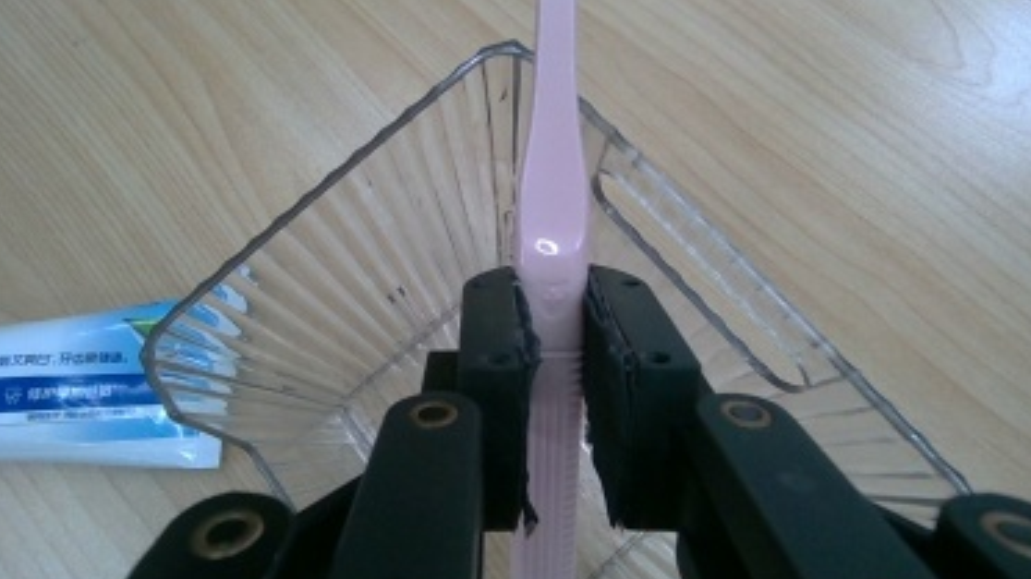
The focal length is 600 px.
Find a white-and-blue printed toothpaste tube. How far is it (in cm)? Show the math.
Pixel: (31, 392)
Edge pixels: (66, 319), (66, 461)
Apparent span = 461 - 319 = 142 px
Actual span ~ 4.6 cm
Distance = focal length * actual span / apparent span = 600 * 4.6 / 142 = 19.4 cm
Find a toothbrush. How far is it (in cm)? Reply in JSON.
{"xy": [552, 181], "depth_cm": 9.2}
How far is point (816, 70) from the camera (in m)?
0.24
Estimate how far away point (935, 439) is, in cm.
19.7
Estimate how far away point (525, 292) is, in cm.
9.4
